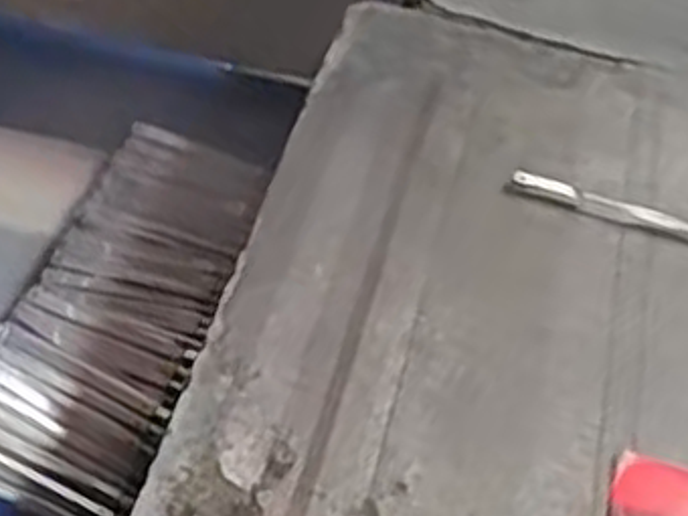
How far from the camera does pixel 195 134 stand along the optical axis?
58.4 cm

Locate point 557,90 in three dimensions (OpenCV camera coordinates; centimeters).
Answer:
(7.1, -5.7, 42.9)

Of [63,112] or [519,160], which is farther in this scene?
[63,112]

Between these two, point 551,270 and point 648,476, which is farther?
point 551,270

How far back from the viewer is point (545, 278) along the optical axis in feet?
1.187

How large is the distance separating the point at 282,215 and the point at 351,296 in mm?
34

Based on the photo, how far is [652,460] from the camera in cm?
31.7

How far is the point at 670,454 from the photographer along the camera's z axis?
320 mm

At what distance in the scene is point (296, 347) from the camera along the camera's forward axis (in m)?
0.322

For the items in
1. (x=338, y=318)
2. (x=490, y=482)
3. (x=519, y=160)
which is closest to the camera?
(x=490, y=482)

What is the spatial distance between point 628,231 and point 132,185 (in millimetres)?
262

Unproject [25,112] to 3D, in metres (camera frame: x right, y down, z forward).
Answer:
(-0.163, -0.075, 0.605)

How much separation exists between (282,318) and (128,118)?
0.284 m

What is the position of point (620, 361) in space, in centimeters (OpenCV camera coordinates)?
(7.4, 2.8, 34.1)

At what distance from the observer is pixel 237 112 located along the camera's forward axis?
58.4 cm

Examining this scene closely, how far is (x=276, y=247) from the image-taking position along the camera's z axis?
347mm

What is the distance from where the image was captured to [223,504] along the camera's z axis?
0.281m

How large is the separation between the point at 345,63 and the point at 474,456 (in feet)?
0.552

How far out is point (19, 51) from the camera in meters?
0.588

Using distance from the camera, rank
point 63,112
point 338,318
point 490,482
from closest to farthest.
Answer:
1. point 490,482
2. point 338,318
3. point 63,112

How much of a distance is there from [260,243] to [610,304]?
0.328 ft

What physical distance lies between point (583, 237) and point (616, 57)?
97 mm
